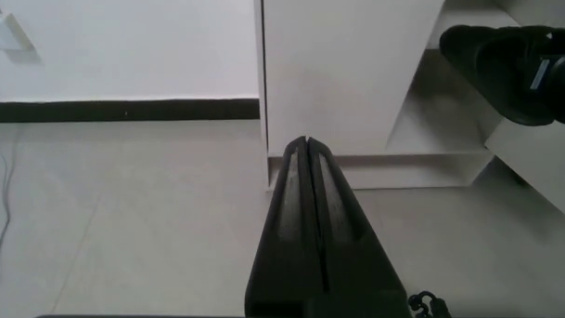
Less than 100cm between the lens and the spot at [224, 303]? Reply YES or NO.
YES.
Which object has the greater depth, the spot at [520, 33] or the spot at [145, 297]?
The spot at [145, 297].
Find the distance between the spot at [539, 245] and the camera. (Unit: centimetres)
Around 70.7cm.
